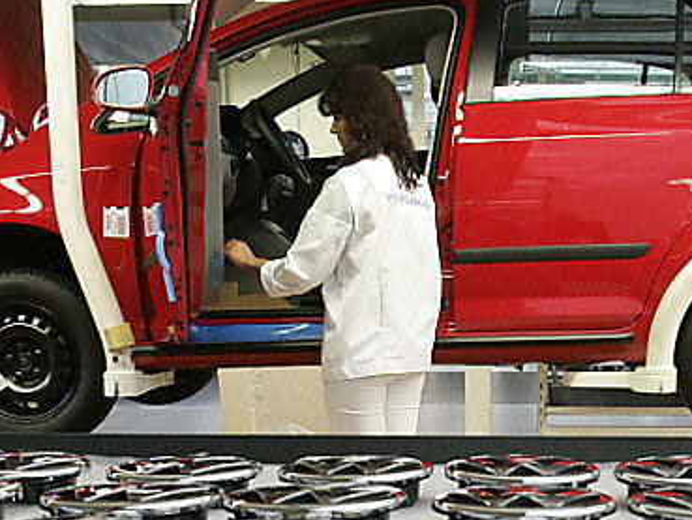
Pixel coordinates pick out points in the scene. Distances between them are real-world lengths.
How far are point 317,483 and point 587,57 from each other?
221cm

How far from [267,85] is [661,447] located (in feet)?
13.7

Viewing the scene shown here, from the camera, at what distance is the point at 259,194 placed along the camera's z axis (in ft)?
11.8

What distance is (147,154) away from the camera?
277 cm

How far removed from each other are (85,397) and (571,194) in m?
1.71

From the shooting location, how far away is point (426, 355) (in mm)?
2251

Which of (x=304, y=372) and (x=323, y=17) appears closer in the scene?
(x=323, y=17)

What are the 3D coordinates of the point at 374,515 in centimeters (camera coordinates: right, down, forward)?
(3, 26, 83)

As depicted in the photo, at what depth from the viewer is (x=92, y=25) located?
5.95 m

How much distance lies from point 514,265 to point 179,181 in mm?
1064

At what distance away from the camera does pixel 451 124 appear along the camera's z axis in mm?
2702

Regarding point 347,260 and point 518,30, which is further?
point 518,30

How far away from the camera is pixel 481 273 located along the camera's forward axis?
2661mm

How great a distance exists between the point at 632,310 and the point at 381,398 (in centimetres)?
93

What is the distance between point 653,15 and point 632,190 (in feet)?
1.97

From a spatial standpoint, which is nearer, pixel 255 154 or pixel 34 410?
pixel 34 410

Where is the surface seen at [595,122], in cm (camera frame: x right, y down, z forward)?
(79, -43, 264)

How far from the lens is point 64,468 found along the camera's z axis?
3.55ft

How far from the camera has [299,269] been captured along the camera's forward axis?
2.15m

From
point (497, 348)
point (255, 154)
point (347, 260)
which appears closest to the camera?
point (347, 260)

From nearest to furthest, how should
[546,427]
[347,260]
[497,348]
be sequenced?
[347,260], [497,348], [546,427]

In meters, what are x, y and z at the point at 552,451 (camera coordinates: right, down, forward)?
(0.31, 0.29, 1.23)

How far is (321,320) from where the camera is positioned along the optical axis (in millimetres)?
2759
